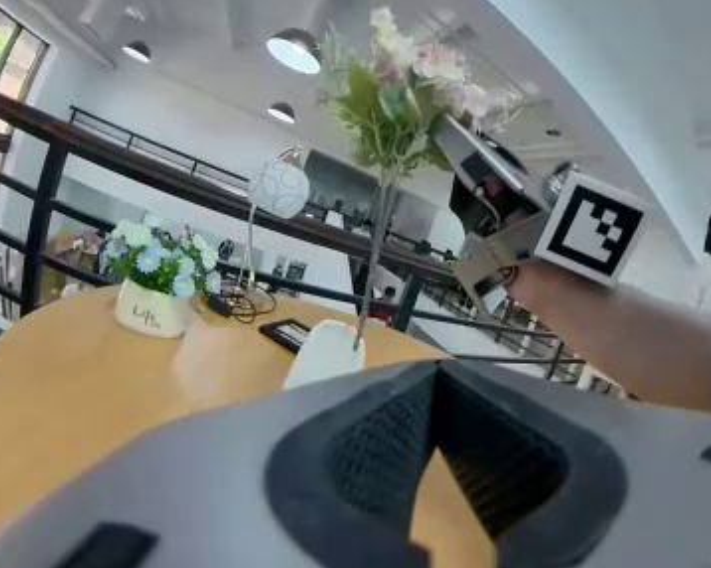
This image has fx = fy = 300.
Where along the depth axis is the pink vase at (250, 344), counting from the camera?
I don't see a pink vase.
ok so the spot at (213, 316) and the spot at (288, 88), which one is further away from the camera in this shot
The farther one is the spot at (288, 88).
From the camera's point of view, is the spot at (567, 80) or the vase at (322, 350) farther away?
The more distant is the spot at (567, 80).
